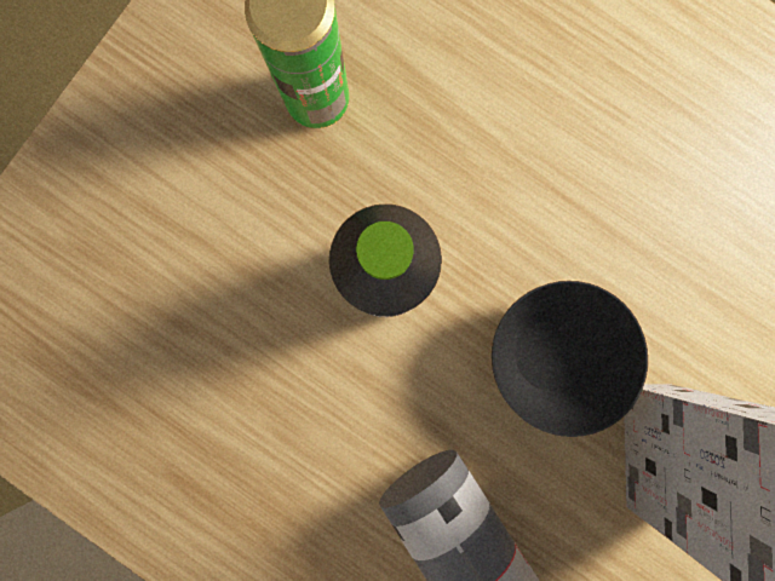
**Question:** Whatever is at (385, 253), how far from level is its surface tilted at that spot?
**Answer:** 0 deg

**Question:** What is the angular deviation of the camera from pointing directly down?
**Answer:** 3 deg

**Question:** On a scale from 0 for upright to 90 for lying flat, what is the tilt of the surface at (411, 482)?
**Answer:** 0 deg

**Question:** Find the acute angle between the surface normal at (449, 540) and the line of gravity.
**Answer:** 2 deg

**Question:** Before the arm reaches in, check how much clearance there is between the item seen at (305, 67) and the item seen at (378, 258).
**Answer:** 9.5 cm

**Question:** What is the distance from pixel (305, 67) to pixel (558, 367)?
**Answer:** 28.9 cm

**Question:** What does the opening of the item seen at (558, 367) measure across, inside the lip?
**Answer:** 10.8 cm

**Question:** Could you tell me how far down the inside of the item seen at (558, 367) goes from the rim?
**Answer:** 4.4 cm

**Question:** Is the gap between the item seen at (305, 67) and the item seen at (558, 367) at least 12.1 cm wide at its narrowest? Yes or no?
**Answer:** yes

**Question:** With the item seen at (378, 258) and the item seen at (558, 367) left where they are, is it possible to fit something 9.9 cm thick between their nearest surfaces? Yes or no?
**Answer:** no

